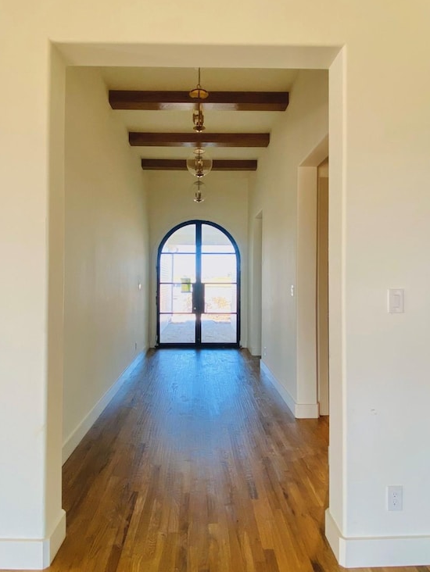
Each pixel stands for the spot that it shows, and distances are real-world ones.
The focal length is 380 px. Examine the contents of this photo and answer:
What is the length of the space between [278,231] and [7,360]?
3367 millimetres

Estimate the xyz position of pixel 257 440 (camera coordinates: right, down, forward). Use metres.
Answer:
(0.34, 1.25, 3.12)

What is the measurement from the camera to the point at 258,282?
6.67 metres

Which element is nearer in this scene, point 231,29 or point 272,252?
point 231,29

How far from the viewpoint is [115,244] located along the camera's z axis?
173 inches

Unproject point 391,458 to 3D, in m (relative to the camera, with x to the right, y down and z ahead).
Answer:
(0.80, 0.79, 1.78)

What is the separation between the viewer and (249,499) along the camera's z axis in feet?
7.47

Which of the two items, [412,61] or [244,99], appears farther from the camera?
[244,99]

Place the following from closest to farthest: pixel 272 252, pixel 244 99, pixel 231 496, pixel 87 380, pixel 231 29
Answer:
pixel 231 29, pixel 231 496, pixel 87 380, pixel 244 99, pixel 272 252

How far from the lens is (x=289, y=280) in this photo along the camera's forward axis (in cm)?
390

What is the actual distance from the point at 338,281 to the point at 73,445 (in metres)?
2.34

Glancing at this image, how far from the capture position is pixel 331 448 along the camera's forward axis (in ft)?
6.25

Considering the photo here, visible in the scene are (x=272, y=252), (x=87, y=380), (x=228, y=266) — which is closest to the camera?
(x=87, y=380)

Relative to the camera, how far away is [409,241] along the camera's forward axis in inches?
70.6

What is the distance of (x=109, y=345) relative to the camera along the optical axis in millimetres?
4101

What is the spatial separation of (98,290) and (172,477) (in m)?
1.85

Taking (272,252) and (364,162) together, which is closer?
(364,162)

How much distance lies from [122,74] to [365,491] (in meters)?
3.83

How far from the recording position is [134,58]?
5.98 ft

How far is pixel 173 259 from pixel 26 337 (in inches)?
227

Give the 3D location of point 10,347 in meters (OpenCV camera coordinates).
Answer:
(-0.93, 0.28, 1.72)

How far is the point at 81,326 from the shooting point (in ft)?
10.2

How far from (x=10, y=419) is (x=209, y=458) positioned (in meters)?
1.53
